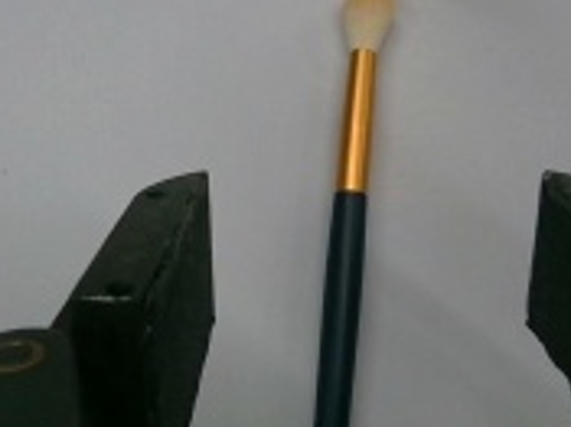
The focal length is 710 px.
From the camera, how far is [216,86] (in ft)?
0.550

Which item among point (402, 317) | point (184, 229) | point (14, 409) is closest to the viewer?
point (14, 409)

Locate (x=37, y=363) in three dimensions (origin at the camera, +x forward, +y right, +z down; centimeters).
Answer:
(6.8, -2.3, 1.4)

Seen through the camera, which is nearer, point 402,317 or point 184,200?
point 184,200

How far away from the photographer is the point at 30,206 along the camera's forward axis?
0.160 meters

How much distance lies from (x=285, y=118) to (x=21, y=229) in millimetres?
64

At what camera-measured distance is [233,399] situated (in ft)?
0.487

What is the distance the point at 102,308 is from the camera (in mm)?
71

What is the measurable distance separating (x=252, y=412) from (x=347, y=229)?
0.140 ft

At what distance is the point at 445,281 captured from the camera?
15.4 centimetres

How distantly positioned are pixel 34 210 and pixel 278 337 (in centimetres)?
6.1

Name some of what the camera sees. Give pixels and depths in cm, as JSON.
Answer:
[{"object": "brush", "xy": [350, 233], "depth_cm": 15.3}]

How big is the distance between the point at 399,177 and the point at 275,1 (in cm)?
5.4

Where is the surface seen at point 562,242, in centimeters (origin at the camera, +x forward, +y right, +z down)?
(9.1, 3.6, 0.4)

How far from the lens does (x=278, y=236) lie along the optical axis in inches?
6.21

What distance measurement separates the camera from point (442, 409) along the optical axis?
147mm

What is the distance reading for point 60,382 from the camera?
2.56 inches

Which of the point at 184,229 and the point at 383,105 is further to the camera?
the point at 383,105
